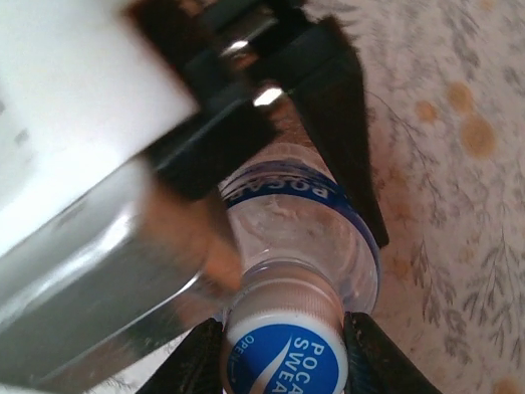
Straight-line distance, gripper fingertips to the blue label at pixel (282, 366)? Around 1.4 centimeters, I'd say.
